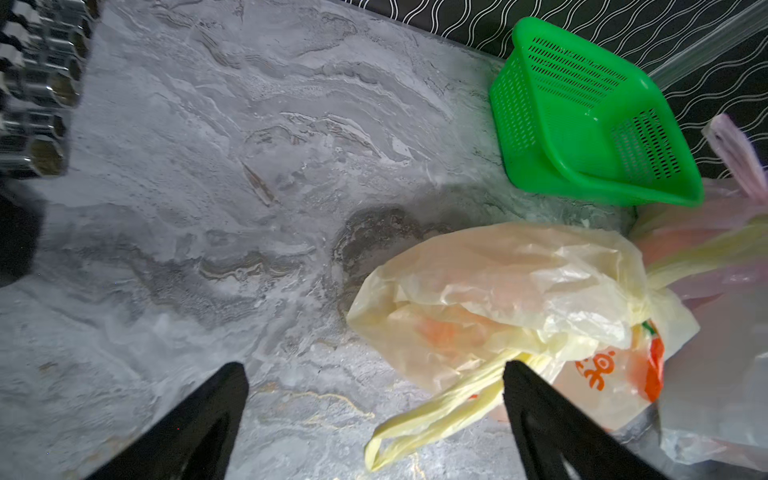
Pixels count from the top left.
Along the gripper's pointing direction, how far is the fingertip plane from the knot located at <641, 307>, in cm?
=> It's 6.6 centimetres.
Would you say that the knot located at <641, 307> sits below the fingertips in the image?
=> No.
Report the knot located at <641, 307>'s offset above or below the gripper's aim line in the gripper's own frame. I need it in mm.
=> The gripper should go 29 millimetres down.
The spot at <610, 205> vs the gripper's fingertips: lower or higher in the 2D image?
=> The spot at <610, 205> is higher in the 2D image.
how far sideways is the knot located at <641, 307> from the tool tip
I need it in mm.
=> My estimate is 164 millimetres to the right.
